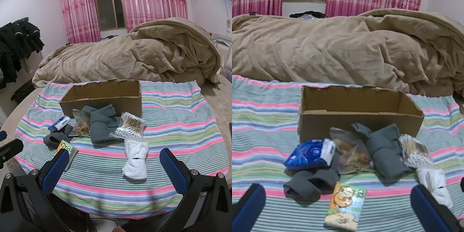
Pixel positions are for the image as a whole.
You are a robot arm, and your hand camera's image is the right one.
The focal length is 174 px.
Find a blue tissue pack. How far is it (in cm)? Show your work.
Pixel: (309, 154)
Endpoints: (287, 158), (335, 151)
Size in pixels = √((335 - 287)² + (158 - 151)²) = 49 px
True size ≈ 7.8 cm
Distance = focal length · true size / size in pixels = 174 · 7.8 / 49 = 27.7 cm
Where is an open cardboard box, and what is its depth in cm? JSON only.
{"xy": [360, 121], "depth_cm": 31.4}
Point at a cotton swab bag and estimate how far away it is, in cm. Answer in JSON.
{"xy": [414, 152], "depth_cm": 30.0}
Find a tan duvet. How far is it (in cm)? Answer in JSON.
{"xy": [333, 47], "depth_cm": 51.3}
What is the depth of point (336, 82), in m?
0.531
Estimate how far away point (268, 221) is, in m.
0.212
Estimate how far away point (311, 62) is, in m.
0.513
